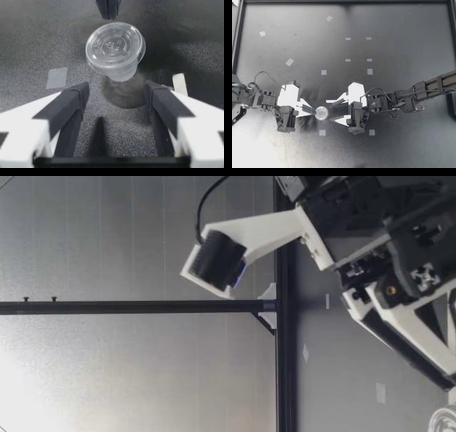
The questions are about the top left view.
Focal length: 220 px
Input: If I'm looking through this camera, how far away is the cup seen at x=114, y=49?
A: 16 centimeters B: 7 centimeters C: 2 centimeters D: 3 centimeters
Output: A
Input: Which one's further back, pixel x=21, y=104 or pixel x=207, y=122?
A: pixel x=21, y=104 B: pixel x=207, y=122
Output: A
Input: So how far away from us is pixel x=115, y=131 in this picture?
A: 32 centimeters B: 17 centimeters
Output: B
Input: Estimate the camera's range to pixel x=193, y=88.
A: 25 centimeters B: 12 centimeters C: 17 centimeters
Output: C
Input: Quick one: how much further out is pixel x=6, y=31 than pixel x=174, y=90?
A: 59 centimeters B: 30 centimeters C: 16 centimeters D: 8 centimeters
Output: D
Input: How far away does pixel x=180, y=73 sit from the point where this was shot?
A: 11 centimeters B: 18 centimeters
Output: B
